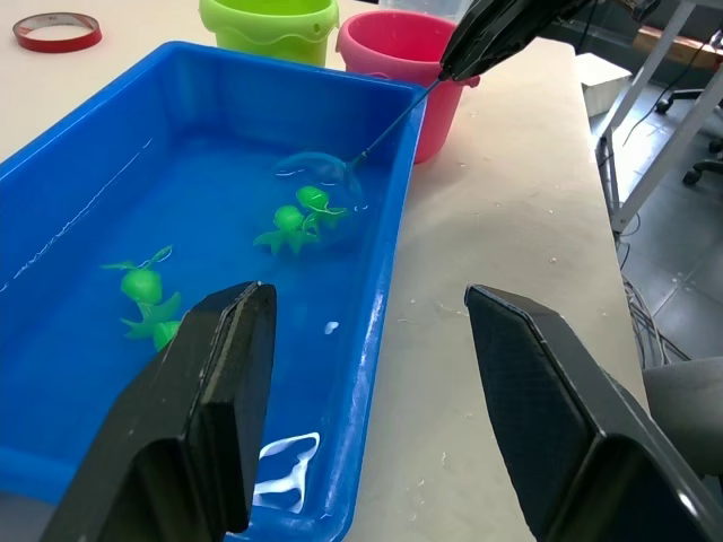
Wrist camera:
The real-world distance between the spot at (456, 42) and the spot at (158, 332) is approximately 19 cm.
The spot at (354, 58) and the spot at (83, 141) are 17 cm apart.
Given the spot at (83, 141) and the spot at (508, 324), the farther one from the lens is the spot at (83, 141).
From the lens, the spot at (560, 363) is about 6 cm away.
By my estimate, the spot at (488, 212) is 32 cm from the camera.
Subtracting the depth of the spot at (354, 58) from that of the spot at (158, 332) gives -11 cm.
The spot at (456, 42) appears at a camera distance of 21 cm.
